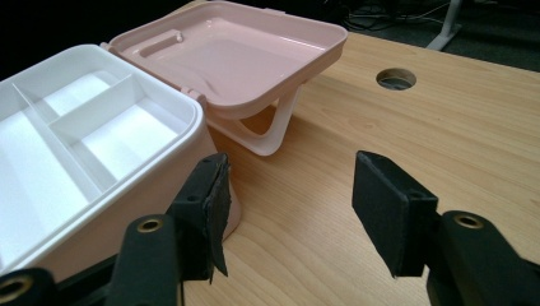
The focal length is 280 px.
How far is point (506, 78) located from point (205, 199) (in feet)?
1.359

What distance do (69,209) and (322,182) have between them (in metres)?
0.211

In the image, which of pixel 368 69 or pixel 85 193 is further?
pixel 368 69

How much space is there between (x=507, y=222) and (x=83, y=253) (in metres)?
0.307

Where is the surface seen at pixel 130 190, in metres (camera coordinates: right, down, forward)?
(-0.076, 0.021, 0.151)

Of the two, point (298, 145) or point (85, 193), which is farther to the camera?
point (298, 145)

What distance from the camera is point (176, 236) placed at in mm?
64

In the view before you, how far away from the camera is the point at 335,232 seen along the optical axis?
0.810 feet

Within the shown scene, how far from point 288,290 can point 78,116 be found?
0.217 metres

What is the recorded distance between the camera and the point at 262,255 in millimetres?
244

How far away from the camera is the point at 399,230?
0.071m

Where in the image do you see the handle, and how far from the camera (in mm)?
(271,137), 273 mm

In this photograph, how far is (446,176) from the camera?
10.37 inches

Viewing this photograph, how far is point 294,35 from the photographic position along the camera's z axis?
0.994 feet

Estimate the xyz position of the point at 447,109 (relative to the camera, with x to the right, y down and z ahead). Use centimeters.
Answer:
(20.6, -5.0, 31.8)

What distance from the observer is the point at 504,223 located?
0.227 meters

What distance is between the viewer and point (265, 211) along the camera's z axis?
0.896 feet

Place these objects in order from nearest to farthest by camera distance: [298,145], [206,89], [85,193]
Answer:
1. [85,193]
2. [206,89]
3. [298,145]
